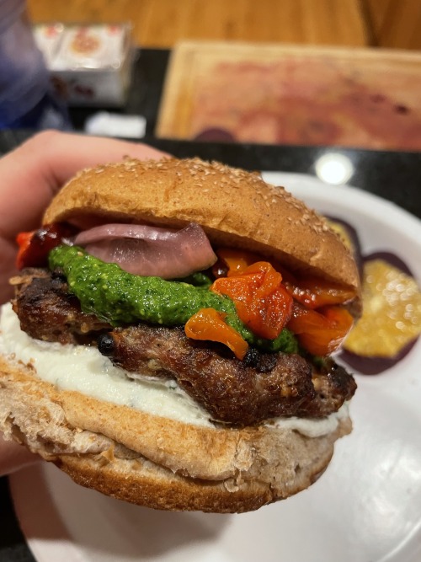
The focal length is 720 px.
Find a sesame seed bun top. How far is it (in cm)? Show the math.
Location: (212, 209)
Edge pixels: (73, 179), (349, 252)
Size in pixels = sqrt((349 - 73)^2 + (252 - 179)^2) = 285 px
Actual size: about 8.6 cm
Distance = focal length * actual size / size in pixels = 720 * 8.6 / 285 = 21.7 cm
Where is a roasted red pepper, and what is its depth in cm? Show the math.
Location: (258, 298)
Edge pixels: (231, 270), (283, 327)
Size in pixels = sqrt((283 - 231)^2 + (327 - 270)^2) = 77 px
Actual size: about 2.3 cm
Distance = focal length * actual size / size in pixels = 720 * 2.3 / 77 = 21.5 cm
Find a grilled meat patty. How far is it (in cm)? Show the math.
Location: (188, 360)
Edge pixels: (13, 302), (337, 408)
Size in pixels = sqrt((337 - 13)^2 + (408 - 302)^2) = 341 px
Actual size: about 10.1 cm
Distance = focal length * actual size / size in pixels = 720 * 10.1 / 341 = 21.3 cm
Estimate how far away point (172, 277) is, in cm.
22.0
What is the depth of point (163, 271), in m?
0.218
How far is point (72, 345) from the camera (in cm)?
22.6
